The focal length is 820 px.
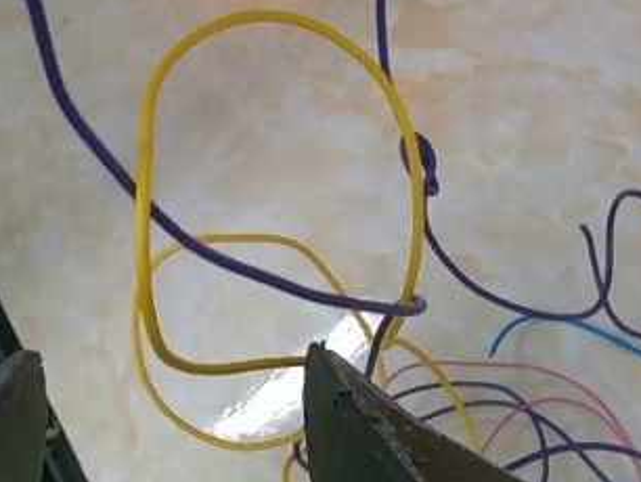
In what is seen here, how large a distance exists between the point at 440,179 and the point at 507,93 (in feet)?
0.15

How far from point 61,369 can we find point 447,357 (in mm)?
177

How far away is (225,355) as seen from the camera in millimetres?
348

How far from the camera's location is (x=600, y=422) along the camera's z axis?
292 mm

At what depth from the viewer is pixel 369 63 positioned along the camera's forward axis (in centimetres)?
37.8

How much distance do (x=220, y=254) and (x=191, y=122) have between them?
0.08 metres

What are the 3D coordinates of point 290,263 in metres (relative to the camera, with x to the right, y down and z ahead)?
(-0.014, 0.010, 0.357)

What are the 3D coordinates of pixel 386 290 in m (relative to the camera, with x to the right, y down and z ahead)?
(0.025, 0.020, 0.338)

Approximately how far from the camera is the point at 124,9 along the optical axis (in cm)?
46.3

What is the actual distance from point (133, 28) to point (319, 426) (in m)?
0.37

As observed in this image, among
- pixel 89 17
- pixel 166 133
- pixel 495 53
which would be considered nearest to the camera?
pixel 495 53

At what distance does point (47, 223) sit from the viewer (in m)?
0.41

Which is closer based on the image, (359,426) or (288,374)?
(359,426)

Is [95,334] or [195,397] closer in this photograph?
[195,397]

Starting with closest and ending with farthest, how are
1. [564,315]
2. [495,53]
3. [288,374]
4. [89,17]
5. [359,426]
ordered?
[359,426]
[564,315]
[288,374]
[495,53]
[89,17]

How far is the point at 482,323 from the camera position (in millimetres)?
319

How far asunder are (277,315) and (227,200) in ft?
0.22

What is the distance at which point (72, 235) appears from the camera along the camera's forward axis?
405 mm

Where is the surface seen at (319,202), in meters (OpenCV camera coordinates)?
(-0.001, -0.017, 0.366)

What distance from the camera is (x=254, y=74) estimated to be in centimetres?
41.0

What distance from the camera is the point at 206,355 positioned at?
0.35 m

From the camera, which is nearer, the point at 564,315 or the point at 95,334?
the point at 564,315

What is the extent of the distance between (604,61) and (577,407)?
142 mm
